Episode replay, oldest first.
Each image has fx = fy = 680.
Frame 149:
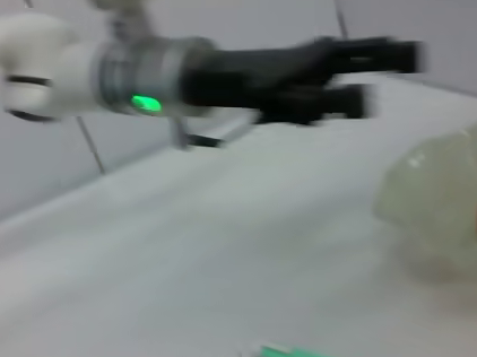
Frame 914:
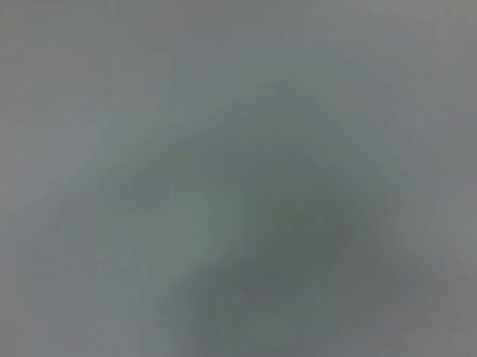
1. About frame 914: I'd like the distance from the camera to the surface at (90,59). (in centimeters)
The surface at (90,59) sits about 18.4 centimeters away.
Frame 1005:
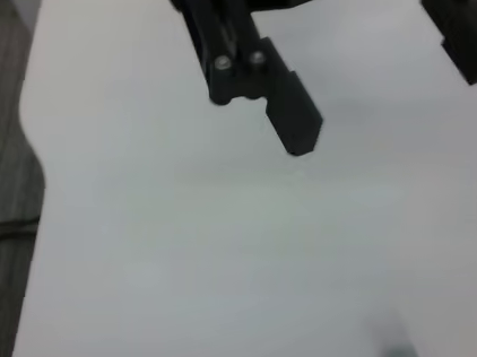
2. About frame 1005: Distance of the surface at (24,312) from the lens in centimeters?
Approximately 32.4 centimeters.
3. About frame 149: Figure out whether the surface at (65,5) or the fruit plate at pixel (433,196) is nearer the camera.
The fruit plate at pixel (433,196) is closest.
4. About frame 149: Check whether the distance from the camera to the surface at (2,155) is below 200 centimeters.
yes
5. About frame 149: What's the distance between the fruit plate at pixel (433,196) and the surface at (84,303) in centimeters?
Looks like 33.6 centimeters.
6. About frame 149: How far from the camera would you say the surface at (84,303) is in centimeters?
Roughly 65.0 centimeters.
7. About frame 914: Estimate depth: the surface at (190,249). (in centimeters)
18.4 centimeters from the camera.
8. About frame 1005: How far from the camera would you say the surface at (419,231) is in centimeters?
The surface at (419,231) sits about 32.3 centimeters away.
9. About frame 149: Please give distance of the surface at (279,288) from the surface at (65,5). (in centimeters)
Roughly 50.0 centimeters in a straight line.
